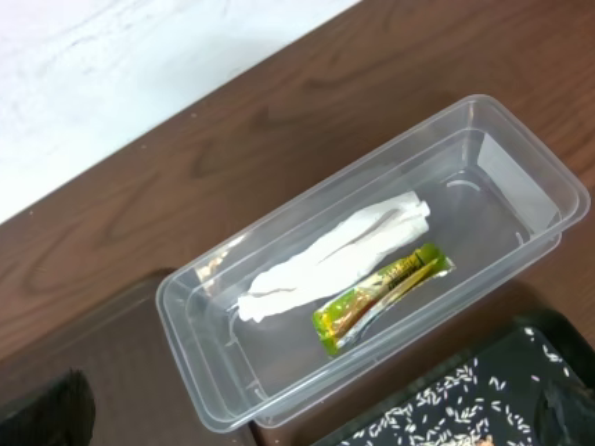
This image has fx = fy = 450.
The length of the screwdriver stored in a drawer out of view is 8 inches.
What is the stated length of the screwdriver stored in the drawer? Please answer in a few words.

8 inches.

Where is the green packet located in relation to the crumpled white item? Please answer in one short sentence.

The green packet lies next to the crumpled white item.

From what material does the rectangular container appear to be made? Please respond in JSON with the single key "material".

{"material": "plastic"}

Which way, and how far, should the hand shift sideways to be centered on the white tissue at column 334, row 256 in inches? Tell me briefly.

Probably 0.8 in to the right.

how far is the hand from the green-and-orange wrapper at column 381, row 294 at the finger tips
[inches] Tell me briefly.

Something like 12.3 in.

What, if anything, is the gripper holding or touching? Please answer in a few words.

Nothing.

